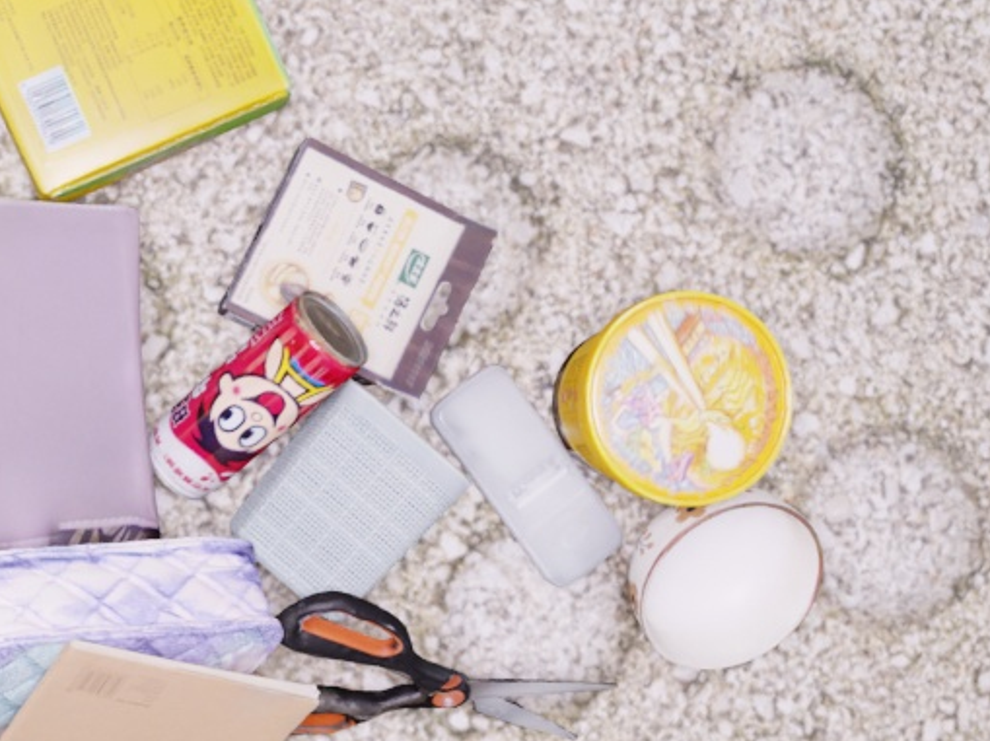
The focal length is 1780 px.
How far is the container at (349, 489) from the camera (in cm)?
102.0
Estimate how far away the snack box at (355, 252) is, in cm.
104.1
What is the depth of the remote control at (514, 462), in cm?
106.6
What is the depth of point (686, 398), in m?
0.97
